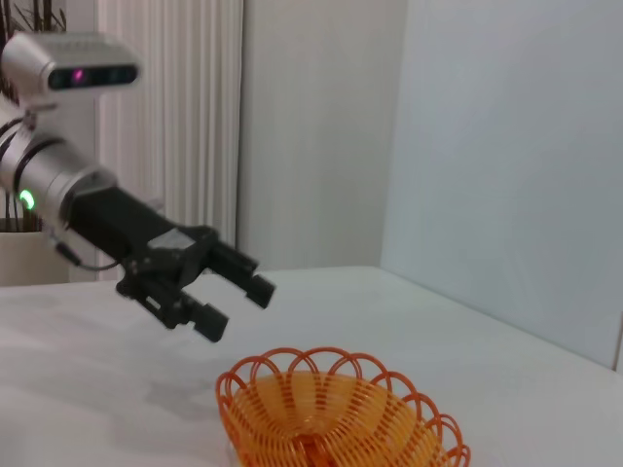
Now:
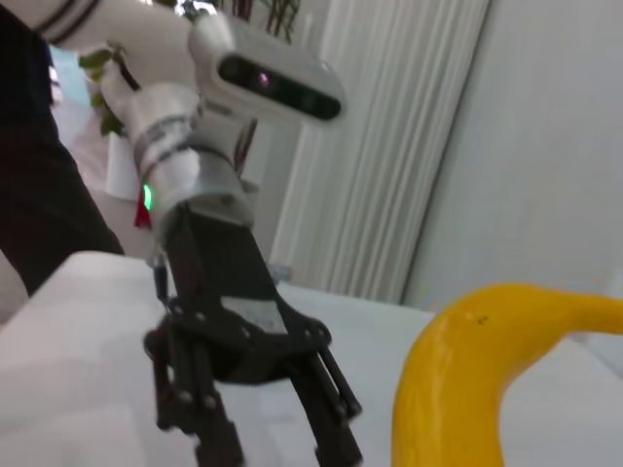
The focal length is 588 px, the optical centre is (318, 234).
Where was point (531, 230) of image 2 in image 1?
[326, 202]
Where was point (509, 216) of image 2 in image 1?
[307, 196]
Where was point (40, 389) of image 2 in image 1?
out of view
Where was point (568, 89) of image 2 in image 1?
[328, 80]
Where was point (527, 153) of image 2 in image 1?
[309, 139]
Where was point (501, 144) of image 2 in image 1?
[287, 136]
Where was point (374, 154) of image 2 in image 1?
[176, 167]
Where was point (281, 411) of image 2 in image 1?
[156, 366]
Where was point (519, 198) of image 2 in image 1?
[312, 179]
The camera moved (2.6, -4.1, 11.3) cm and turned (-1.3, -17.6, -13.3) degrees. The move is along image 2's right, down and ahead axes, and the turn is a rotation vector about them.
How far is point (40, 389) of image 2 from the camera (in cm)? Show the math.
Same point in image 1: out of view, so can't triangulate
Depth ~ 38.6 cm
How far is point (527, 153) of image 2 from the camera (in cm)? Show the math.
Same point in image 1: (309, 139)
Lens distortion: small
Corrected for the turn = (309, 139) rotated by (1.3, 17.6, 13.3) degrees = (519, 142)
Shift in y = 142 - 153 = -11 px
Pixels from centre = 142 - 234 = -92 px
Depth = (focal length * move down - pixels from centre * move ahead) / shift = (588 * (-4.1) - (-92) * 11.3) / (-11) = (-2410.8 - (-1039.6)) / (-11) = -1371.2 / (-11) = 124.7 cm
